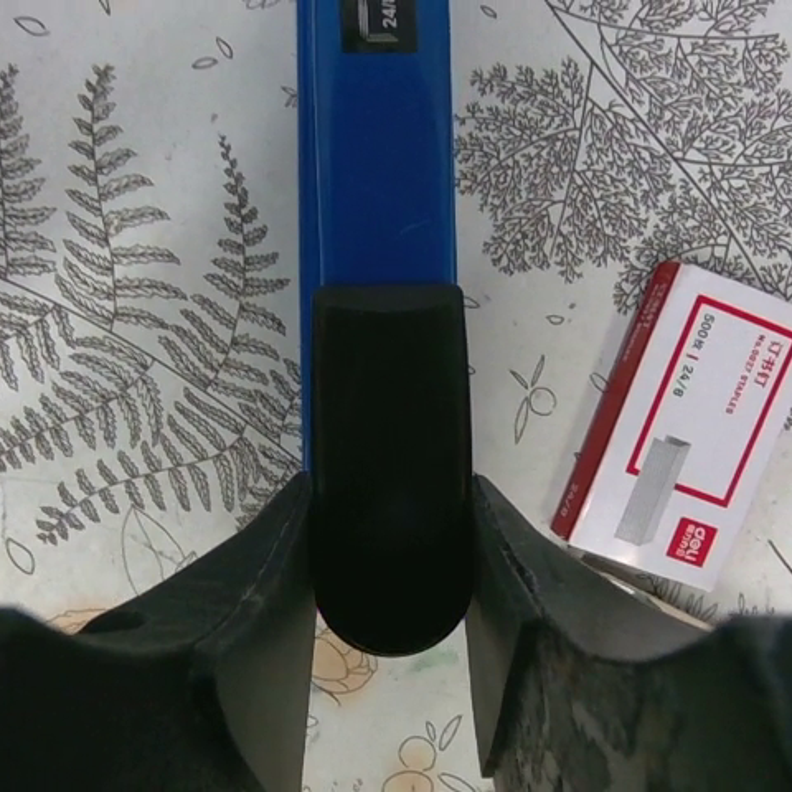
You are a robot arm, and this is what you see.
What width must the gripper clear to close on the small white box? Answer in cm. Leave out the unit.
4.0
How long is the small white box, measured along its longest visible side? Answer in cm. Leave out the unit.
6.8
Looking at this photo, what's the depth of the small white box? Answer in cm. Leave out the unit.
15.8
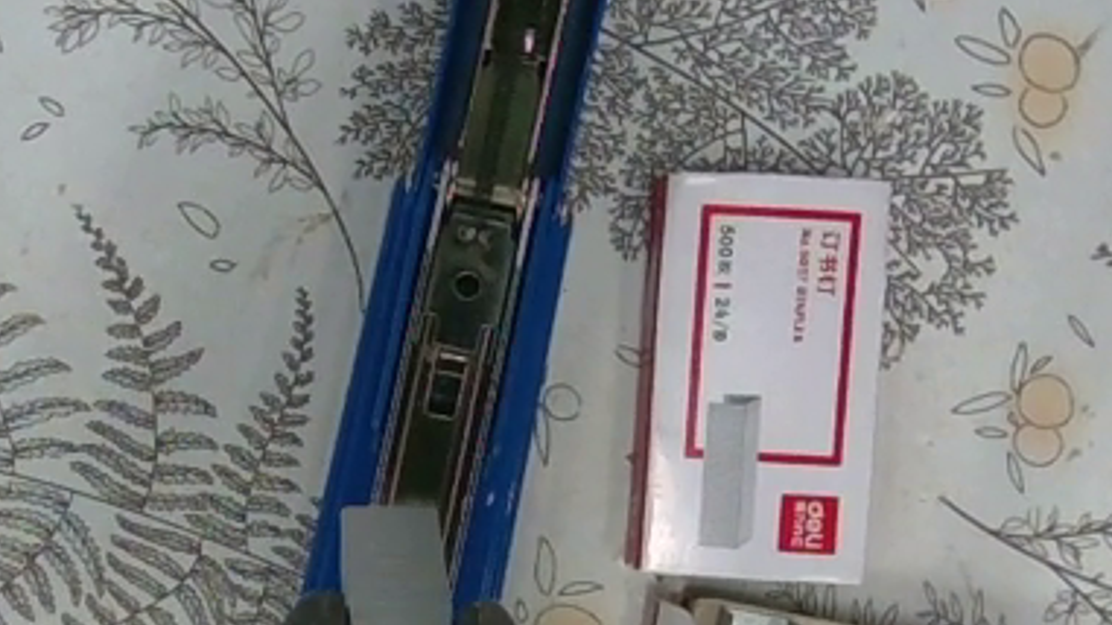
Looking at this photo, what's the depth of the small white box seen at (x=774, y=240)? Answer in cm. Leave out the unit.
21.1
